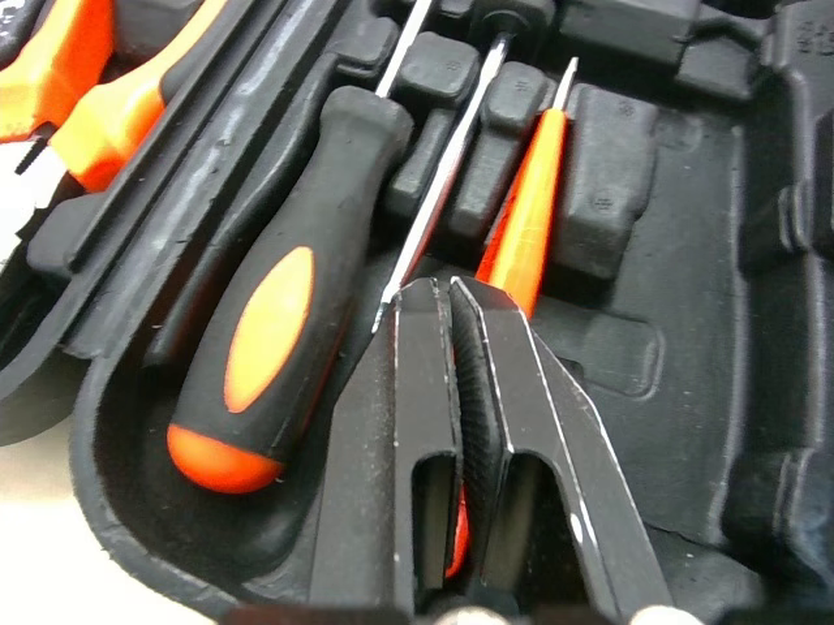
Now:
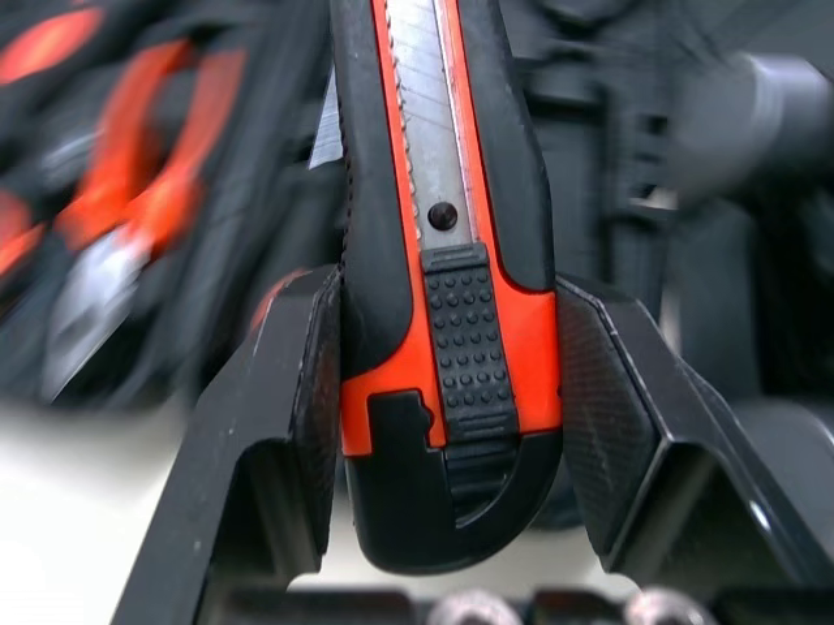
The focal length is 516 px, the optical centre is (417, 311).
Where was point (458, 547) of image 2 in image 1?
moved
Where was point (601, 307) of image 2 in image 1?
on the gripper
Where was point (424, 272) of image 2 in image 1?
moved
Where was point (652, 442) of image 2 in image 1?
on the gripper
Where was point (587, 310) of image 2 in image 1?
on the gripper
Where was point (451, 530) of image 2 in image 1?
moved
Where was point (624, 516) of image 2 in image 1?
on the gripper
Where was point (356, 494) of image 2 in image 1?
on the gripper
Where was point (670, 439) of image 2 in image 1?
on the gripper
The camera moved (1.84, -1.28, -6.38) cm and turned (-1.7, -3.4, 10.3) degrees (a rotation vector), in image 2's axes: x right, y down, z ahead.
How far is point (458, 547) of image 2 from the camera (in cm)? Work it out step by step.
In image 1: it moved, so can't triangulate
Estimated depth ≈ 8.5 cm
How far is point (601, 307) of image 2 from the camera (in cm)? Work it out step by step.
In image 1: it moves with the camera, so can't triangulate
Estimated depth ≈ 7.3 cm
